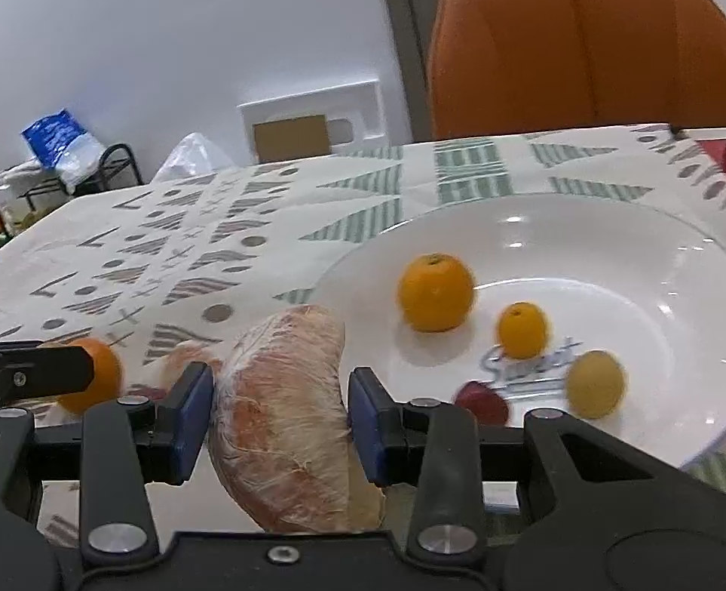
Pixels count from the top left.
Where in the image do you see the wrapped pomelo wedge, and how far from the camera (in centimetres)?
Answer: (x=287, y=415), 11.7 cm
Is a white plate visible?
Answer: yes
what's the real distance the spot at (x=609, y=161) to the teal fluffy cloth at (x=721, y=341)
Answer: I can't see the teal fluffy cloth here.
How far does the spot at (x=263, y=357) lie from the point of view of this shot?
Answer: The spot at (x=263, y=357) appears at a camera distance of 12.9 cm.
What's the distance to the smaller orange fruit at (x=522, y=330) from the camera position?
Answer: From the look of it, the smaller orange fruit at (x=522, y=330) is 24.2 cm from the camera.
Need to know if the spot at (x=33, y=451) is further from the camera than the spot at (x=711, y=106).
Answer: no
